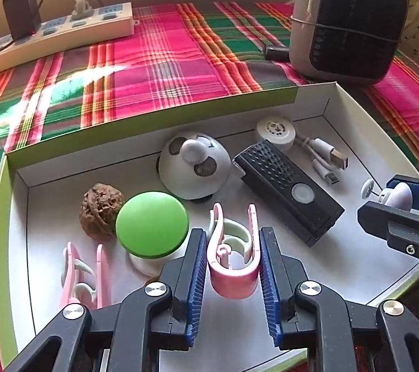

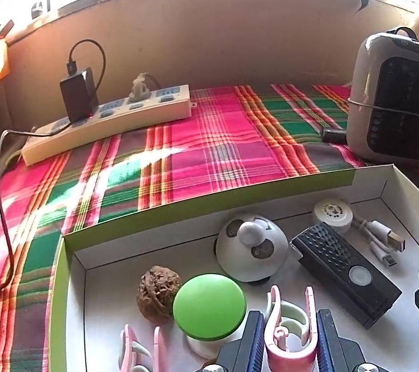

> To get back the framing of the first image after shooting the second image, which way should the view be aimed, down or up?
down
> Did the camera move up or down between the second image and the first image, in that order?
down
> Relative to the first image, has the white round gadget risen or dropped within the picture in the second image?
dropped
